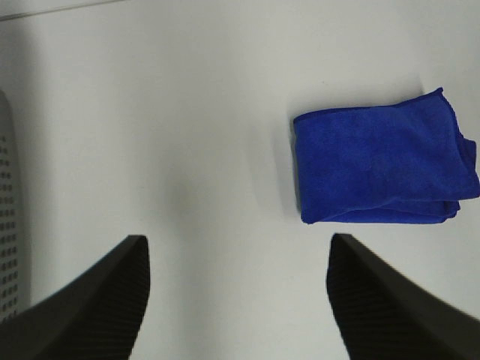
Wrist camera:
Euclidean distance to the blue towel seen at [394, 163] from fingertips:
291 mm
